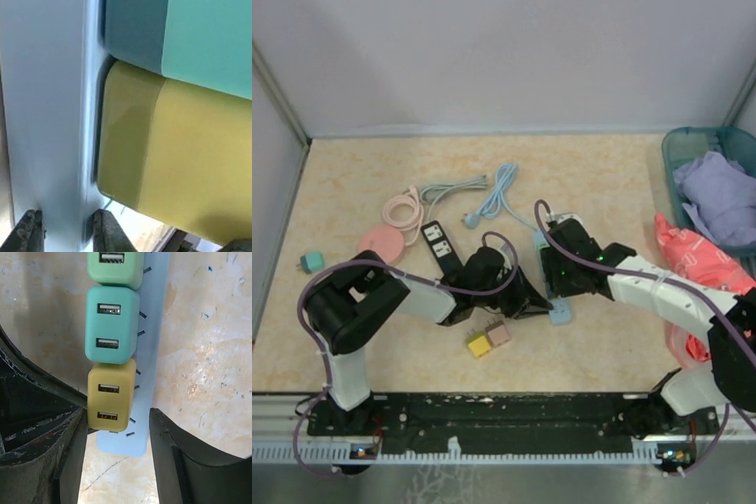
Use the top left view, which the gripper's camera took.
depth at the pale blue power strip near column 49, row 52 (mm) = 109
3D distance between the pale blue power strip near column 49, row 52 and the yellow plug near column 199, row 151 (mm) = 38
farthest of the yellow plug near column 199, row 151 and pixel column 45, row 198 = pixel column 45, row 198
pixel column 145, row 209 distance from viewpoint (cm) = 12.6
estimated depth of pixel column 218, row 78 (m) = 0.095
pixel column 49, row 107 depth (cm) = 11.8
